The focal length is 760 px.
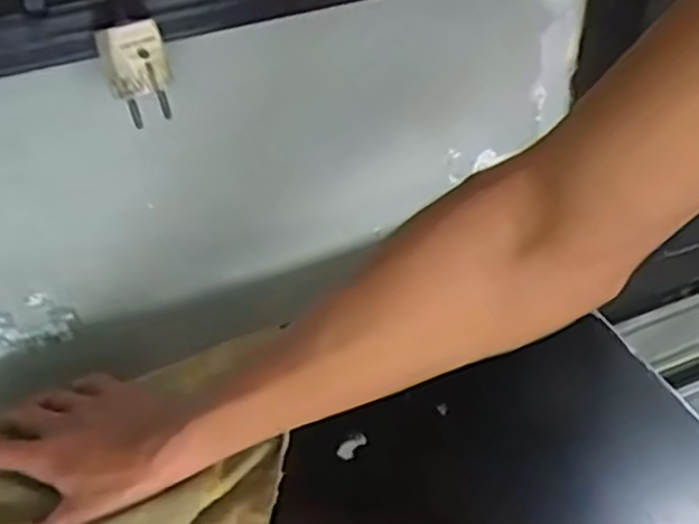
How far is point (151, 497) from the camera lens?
44.1cm

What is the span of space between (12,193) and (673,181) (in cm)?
43.6

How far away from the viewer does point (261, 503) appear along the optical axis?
455mm

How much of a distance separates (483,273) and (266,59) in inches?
9.52

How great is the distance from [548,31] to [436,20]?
0.387 feet

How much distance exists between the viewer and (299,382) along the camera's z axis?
1.282 feet

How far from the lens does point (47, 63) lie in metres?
0.431

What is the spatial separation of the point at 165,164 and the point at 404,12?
0.200m

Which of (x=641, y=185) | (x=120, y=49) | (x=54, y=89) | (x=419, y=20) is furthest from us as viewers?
(x=419, y=20)

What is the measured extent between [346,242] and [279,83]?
0.183m

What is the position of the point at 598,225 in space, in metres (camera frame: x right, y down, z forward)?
(0.098, -0.014, 0.297)

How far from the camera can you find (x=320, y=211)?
2.078 ft

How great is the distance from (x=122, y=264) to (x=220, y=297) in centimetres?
8.9

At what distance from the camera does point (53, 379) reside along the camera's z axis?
63.1 cm

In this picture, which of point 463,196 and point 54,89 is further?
point 54,89

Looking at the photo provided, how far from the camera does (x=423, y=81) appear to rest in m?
0.578

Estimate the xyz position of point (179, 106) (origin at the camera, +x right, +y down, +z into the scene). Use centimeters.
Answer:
(-11.3, -10.3, 50.5)

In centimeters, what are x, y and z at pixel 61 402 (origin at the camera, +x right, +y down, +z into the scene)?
(-19.4, 9.5, 51.0)

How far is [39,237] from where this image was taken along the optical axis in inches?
22.10

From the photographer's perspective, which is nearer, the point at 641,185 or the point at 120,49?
the point at 641,185

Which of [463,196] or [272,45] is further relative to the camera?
[272,45]

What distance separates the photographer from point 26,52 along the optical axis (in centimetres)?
41.9

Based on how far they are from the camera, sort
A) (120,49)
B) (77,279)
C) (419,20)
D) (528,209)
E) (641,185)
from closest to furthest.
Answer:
(641,185) → (528,209) → (120,49) → (419,20) → (77,279)
